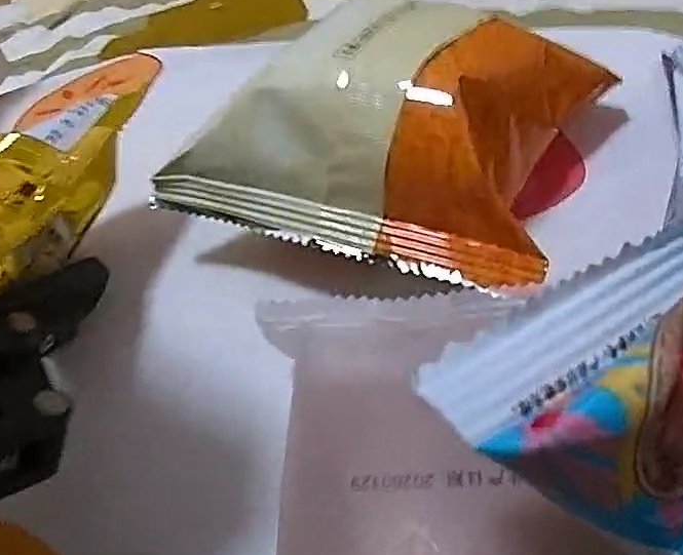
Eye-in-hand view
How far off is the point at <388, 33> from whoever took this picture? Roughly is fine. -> The depth of the point at <388, 33> is 6 inches.
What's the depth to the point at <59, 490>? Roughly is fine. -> The estimated depth of the point at <59, 490> from the camera is 6 inches.
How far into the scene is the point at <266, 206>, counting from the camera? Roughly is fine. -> The point at <266, 206> is at a depth of 6 inches.
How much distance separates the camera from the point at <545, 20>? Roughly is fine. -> The point at <545, 20> sits 24 inches from the camera.
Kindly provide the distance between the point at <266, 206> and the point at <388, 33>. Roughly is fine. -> Taking depth into account, the point at <266, 206> and the point at <388, 33> are 2 inches apart.
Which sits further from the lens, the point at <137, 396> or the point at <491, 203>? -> Checking the point at <491, 203> against the point at <137, 396>, the farther from the camera turns out to be the point at <137, 396>.
